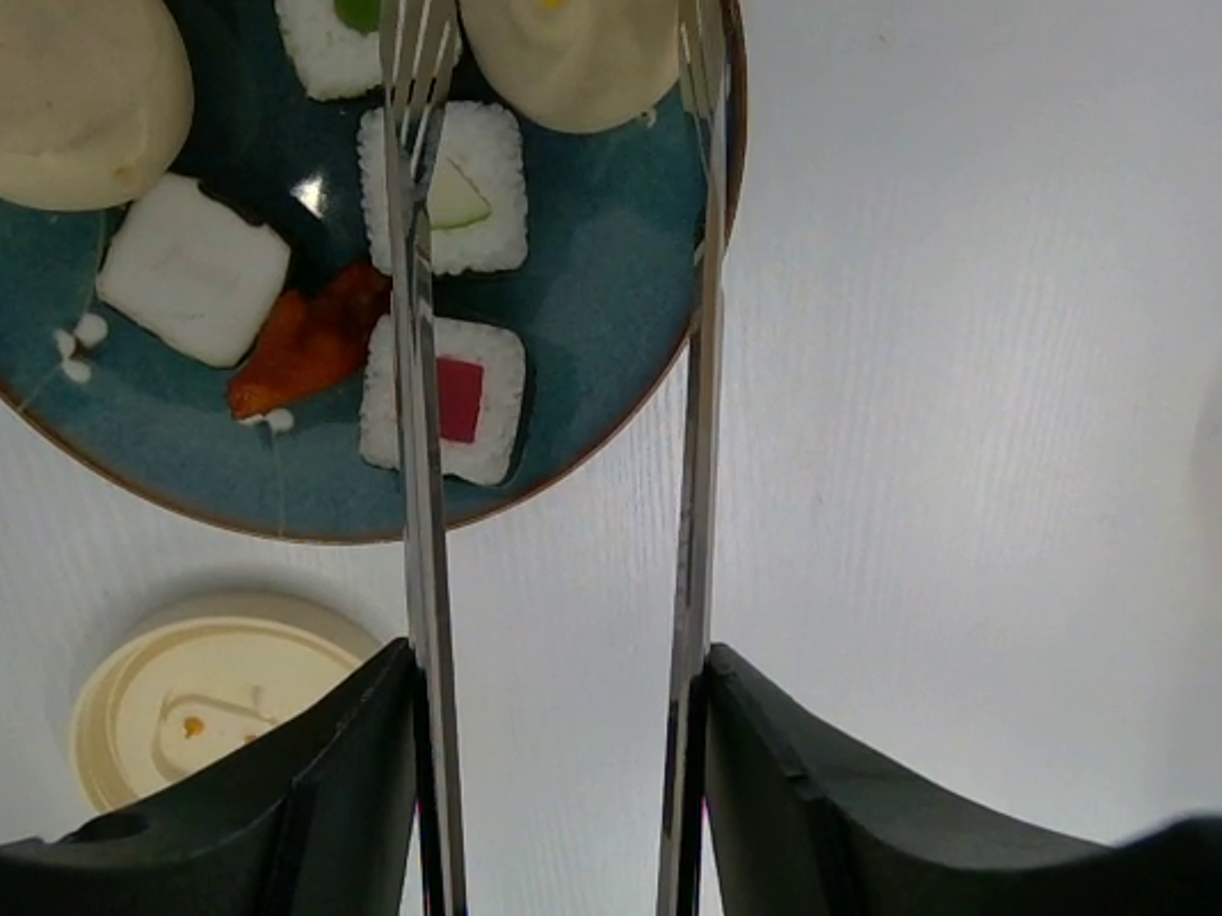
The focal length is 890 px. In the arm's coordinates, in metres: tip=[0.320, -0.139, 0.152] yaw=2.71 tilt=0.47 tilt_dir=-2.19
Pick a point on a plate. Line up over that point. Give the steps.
Plate: at (597, 304)
Where the gripper would land: (533, 457)
Error right in the picture ≈ 0.018 m
Error up in the picture ≈ 0.041 m
Picture right, in the arm's axes = (cos(yaw), sin(yaw)) = (cos(2.71), sin(2.71)) = (-0.908, 0.418)
Picture up, in the arm's axes = (-sin(yaw), cos(yaw)) = (-0.418, -0.908)
Move = error right × picture right + error up × picture up = 0.018 × (-0.908, 0.418) + 0.041 × (-0.418, -0.908) = (-0.033, -0.030) m
Goal = tip + move = (0.320, -0.139) + (-0.033, -0.030) = (0.287, -0.169) m
Distance to move = √((-0.033)² + (-0.030)²) = 0.045 m
Lined up already (within 0.02 m)? 0.045 ≥ 0.02, so no
